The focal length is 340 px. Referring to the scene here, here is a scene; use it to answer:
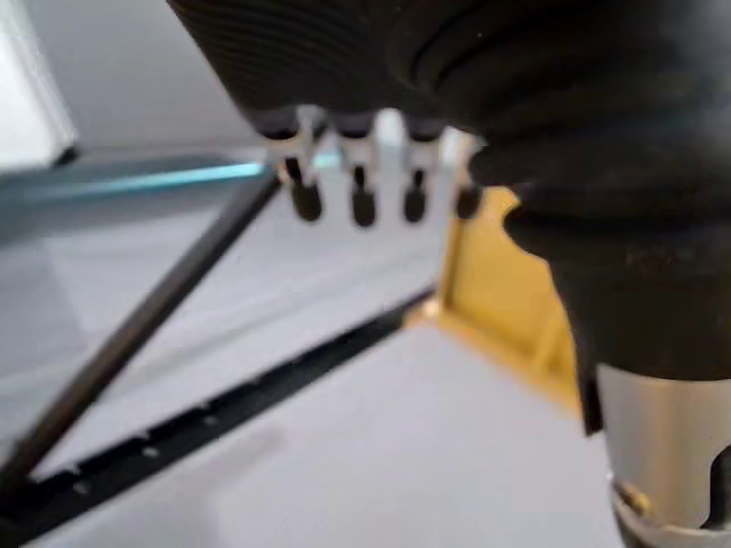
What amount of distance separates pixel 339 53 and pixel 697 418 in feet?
0.41

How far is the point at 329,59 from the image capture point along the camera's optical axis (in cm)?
10.2

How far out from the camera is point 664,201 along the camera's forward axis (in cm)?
6.2

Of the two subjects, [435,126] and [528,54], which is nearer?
[528,54]

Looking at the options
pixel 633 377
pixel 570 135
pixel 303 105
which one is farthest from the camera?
pixel 303 105

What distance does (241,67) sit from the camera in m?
0.10

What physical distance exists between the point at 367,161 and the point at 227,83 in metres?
0.08

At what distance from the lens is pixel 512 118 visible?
0.06m

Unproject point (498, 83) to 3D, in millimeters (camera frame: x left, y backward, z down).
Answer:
(-23, -64, -37)

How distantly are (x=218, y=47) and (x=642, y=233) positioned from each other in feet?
0.34

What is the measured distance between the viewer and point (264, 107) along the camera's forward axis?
11.5 cm

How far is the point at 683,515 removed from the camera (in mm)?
112

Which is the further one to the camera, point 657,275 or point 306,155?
point 306,155

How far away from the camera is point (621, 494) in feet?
0.40

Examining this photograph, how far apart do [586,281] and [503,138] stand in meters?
0.03

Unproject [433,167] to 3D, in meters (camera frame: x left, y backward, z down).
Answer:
(-0.025, -0.151, -0.051)

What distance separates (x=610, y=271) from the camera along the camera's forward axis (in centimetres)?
6.3

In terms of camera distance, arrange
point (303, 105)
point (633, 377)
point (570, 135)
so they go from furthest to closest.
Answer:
point (303, 105) > point (633, 377) > point (570, 135)

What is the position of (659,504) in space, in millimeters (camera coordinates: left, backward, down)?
(-93, -113, 73)

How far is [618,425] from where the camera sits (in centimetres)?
9.2

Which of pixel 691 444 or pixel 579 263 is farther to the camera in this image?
pixel 691 444

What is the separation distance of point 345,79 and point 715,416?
13.0 cm

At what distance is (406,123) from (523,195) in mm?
70
